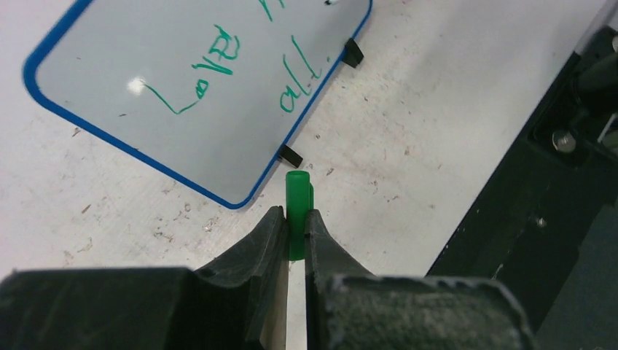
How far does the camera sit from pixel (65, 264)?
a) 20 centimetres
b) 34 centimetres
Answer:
b)
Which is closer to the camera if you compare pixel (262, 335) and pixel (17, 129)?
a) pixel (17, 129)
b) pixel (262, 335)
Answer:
b)
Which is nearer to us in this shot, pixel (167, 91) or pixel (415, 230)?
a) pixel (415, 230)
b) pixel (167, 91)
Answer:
b)
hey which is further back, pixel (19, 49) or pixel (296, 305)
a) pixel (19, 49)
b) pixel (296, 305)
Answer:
a)
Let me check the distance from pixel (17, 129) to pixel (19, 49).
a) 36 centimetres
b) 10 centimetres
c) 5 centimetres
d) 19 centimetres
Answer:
b)
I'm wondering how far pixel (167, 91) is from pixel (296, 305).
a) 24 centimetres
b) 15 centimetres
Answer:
a)
